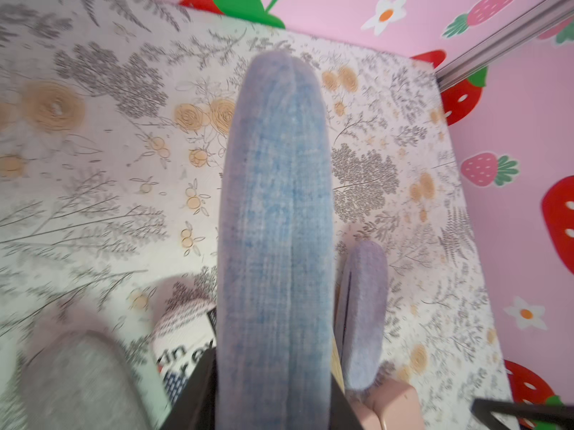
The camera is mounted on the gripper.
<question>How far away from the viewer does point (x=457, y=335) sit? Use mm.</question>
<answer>422</answer>
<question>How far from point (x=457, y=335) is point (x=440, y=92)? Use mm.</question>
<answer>463</answer>
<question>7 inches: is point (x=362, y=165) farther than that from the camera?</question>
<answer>Yep.</answer>
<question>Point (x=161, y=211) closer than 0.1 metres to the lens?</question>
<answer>Nope.</answer>
